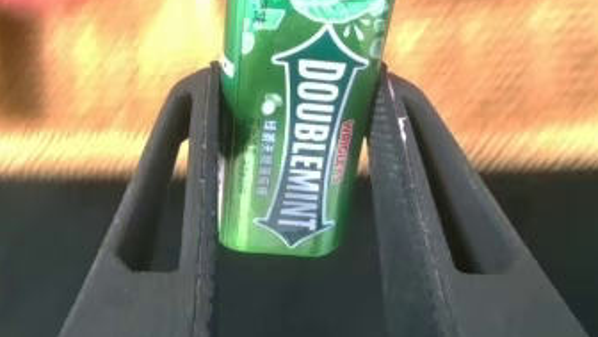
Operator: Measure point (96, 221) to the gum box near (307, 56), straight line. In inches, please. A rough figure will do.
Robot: 8 in
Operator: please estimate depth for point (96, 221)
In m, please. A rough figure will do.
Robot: 0.27 m
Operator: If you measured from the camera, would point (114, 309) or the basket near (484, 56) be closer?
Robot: point (114, 309)
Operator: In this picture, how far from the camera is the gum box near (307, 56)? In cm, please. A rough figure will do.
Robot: 11 cm
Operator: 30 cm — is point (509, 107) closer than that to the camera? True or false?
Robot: true
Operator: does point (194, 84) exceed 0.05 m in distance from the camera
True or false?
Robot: true
